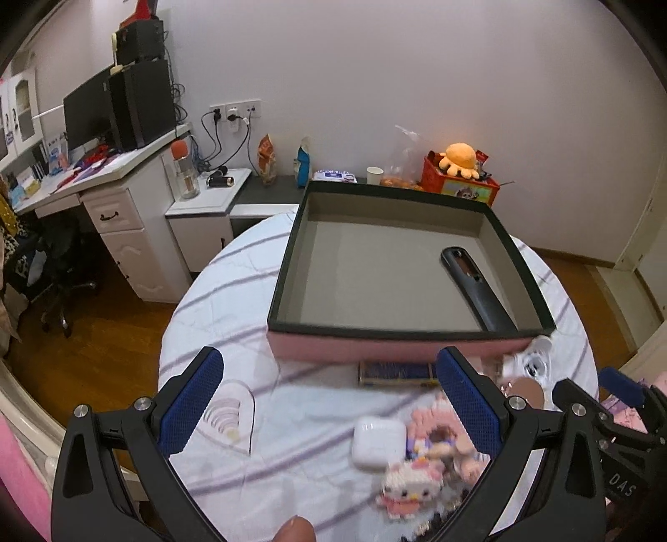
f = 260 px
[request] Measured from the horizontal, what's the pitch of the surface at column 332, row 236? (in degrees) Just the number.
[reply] 2
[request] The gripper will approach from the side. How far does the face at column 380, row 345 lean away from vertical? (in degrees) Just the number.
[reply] 4
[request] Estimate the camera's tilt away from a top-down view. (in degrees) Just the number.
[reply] 45
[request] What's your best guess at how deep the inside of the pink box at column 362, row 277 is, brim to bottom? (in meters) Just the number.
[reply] 0.051
